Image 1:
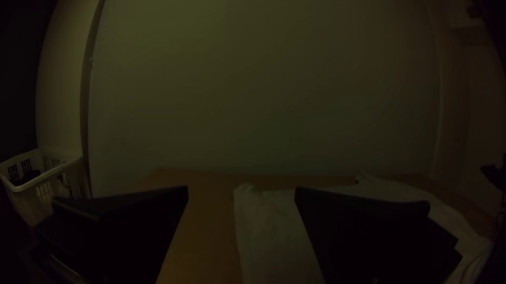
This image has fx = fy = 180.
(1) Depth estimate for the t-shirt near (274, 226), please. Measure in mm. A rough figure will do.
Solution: 301 millimeters
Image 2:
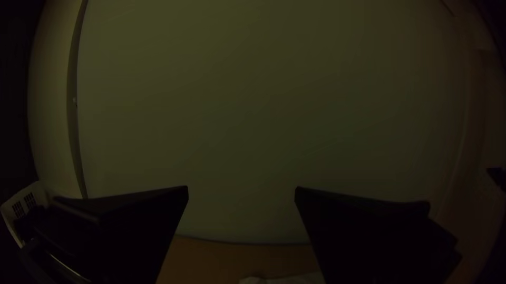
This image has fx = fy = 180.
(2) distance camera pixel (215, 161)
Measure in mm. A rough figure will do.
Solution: 452 millimeters
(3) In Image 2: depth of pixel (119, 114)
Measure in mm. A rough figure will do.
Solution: 423 millimeters
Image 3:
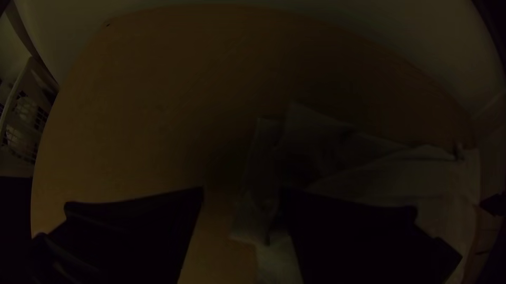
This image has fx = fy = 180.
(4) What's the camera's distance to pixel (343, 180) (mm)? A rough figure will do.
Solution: 122 millimeters
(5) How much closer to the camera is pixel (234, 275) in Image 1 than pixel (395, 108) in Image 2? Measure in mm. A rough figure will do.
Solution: 218 millimeters
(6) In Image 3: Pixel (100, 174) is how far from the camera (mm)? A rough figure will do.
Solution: 122 millimeters
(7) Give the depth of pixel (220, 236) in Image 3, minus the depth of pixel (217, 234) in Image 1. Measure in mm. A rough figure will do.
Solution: -158 millimeters
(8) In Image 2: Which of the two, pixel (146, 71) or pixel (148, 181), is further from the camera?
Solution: Pixel (148, 181)
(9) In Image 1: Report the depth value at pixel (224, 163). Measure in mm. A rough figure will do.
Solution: 588 millimeters
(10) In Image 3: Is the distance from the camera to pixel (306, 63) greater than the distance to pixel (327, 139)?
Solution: Yes
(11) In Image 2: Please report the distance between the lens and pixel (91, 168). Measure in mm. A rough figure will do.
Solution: 468 millimeters
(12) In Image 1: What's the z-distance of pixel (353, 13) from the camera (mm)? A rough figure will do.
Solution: 475 millimeters
